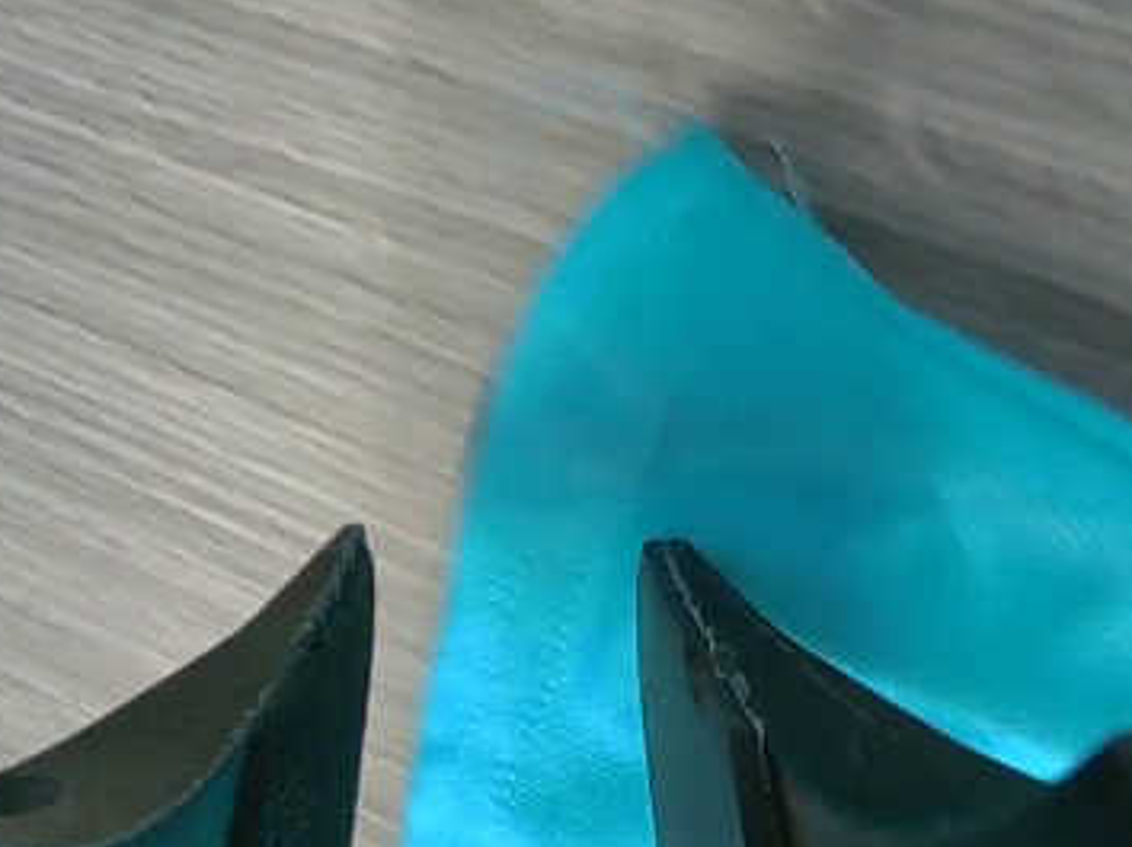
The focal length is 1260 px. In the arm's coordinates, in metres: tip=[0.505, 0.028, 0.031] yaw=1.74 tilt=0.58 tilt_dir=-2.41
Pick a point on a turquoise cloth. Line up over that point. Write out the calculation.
Turquoise cloth: pixel (1021, 564)
Where the gripper would land: (542, 519)
Error right in the picture ≈ 0.056 m
Error up in the picture ≈ 0.007 m (as if seen from straight overhead; perspective puts the point's pixel below the landing spot)
Picture right, in the arm's axes = (cos(yaw), sin(yaw)) = (cos(1.74), sin(1.74)) = (-0.168, 0.986)
Picture up, in the arm's axes = (-sin(yaw), cos(yaw)) = (-0.986, -0.168)
Move = error right × picture right + error up × picture up = 0.056 × (-0.168, 0.986) + 0.007 × (-0.986, -0.168) = (-0.016, 0.054) m
New position = tip + move = (0.505, 0.028) + (-0.016, 0.054) = (0.489, 0.082) m
Distance to move = √((-0.016)² + 0.054²) = 0.056 m
Lined up already (within 0.02 m)? 0.056 ≥ 0.02, so no
